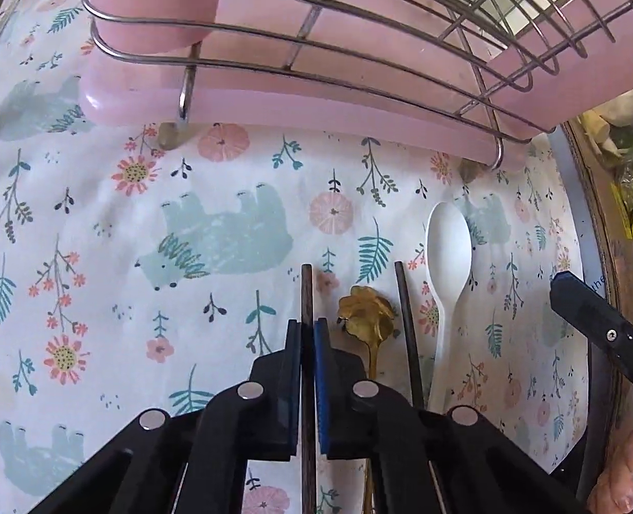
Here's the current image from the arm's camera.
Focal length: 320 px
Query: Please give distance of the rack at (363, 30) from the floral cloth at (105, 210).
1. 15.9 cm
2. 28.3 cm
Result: 1
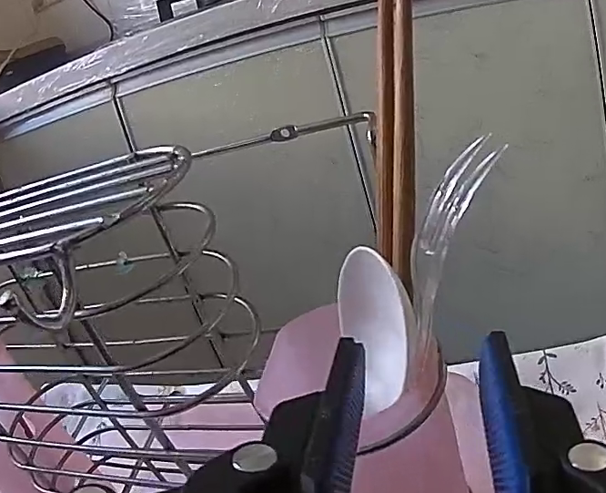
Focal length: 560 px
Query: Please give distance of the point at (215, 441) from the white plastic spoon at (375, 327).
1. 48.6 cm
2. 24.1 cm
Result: 2
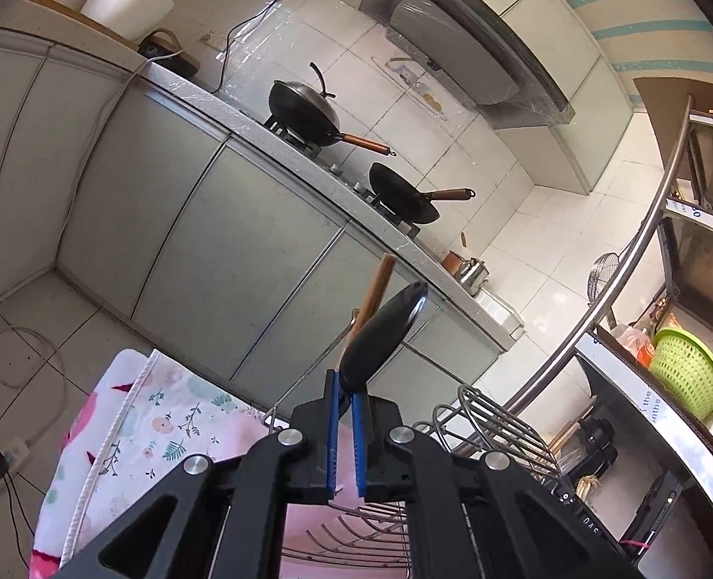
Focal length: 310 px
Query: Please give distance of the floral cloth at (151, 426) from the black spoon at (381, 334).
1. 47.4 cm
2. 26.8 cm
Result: 2
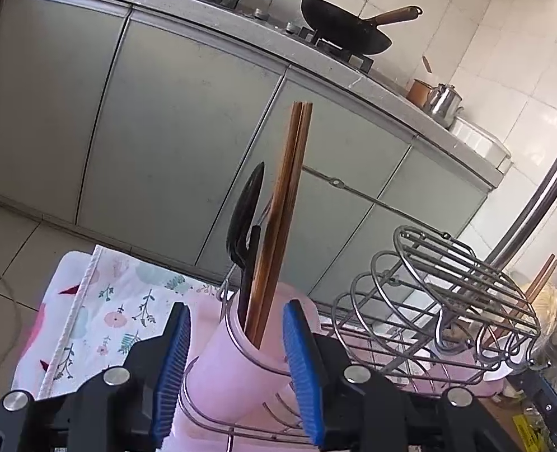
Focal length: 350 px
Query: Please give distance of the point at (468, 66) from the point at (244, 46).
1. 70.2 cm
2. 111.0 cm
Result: 2
